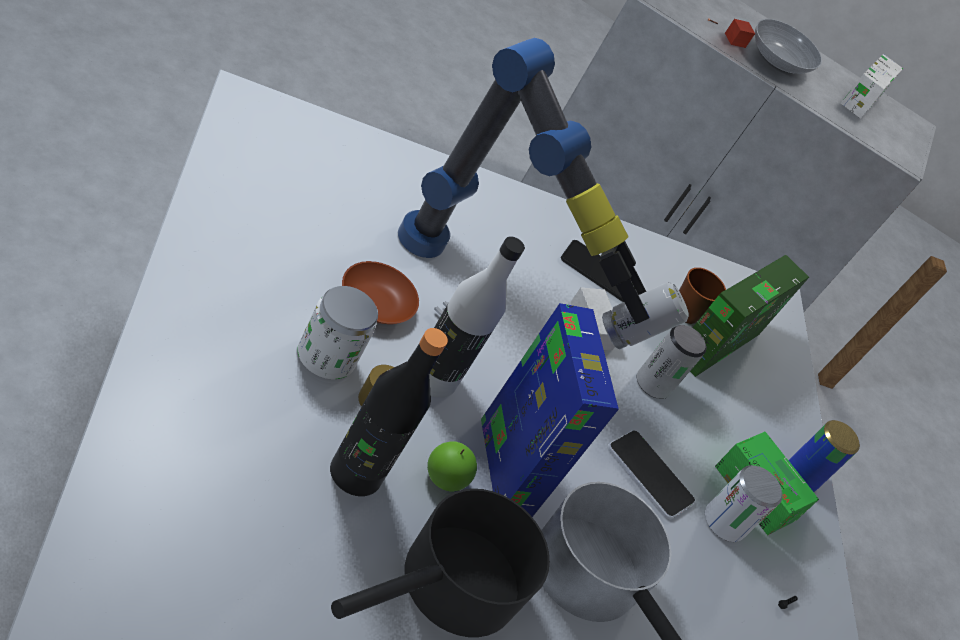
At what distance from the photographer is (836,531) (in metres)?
2.010

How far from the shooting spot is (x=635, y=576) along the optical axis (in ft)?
5.824

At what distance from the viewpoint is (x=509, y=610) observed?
1564 millimetres

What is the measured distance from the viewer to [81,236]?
291.3cm

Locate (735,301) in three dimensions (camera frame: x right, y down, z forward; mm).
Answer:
(419, -30, 2024)

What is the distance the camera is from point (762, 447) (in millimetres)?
1969

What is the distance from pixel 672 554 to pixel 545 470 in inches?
11.59

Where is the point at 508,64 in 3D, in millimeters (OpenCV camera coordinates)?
(41, -366, 1767)

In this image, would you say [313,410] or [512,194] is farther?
[512,194]

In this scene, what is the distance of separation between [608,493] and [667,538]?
10.4cm

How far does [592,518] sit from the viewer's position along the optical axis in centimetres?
180.1

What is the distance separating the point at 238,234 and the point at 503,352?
45.4 cm

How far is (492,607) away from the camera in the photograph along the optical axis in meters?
1.543

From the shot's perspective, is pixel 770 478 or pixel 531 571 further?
pixel 770 478

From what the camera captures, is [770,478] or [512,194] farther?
[512,194]

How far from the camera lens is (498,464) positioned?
1.773 metres

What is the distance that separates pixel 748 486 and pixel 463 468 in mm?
442

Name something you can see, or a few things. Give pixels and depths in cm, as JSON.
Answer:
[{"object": "box", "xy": [781, 471], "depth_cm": 195.1}, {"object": "bottle", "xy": [472, 318], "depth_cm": 172.6}]
